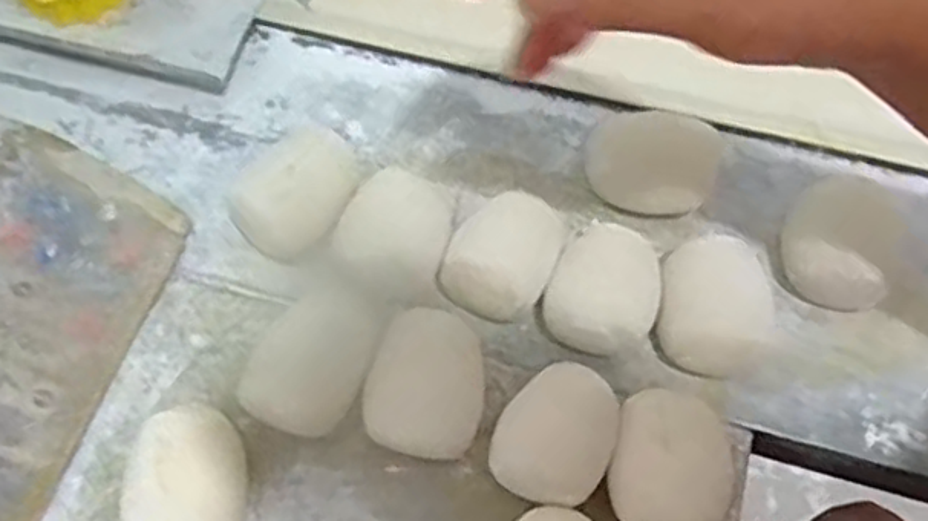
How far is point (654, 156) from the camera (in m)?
0.448
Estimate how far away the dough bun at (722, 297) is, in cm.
42.4
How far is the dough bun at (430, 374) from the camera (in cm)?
41.2
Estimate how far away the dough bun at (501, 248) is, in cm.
43.3
